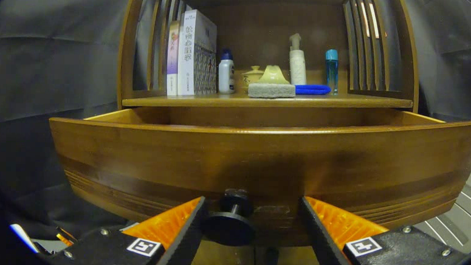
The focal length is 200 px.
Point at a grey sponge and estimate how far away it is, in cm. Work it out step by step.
Pixel: (261, 90)
Endpoints: (248, 90), (295, 90)
Apparent size = 295 − 248 = 47 px
True size ≈ 7.2 cm
Distance from the camera = focal length × true size ÷ apparent size = 200 × 7.2 ÷ 47 = 30.6 cm
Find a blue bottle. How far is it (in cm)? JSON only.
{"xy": [331, 55], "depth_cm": 50.4}
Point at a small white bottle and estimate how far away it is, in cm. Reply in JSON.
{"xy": [226, 64], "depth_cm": 51.5}
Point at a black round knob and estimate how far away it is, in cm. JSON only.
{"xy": [226, 227], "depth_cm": 11.3}
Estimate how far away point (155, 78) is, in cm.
46.2
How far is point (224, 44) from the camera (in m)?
0.64
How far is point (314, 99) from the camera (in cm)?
28.9
